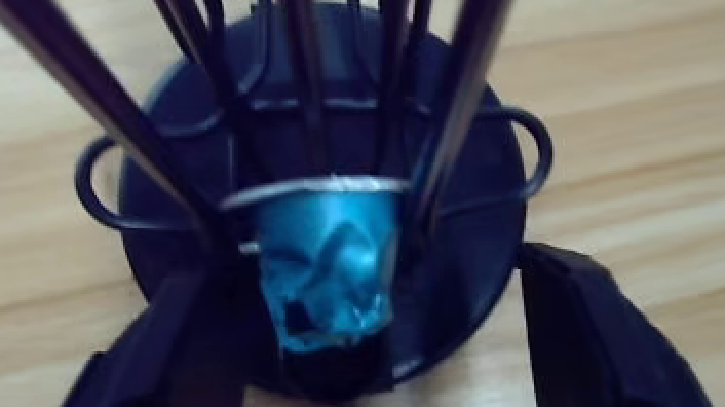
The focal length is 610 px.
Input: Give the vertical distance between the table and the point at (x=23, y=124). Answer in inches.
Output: 0.0 inches
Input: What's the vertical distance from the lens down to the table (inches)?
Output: 6.6 inches
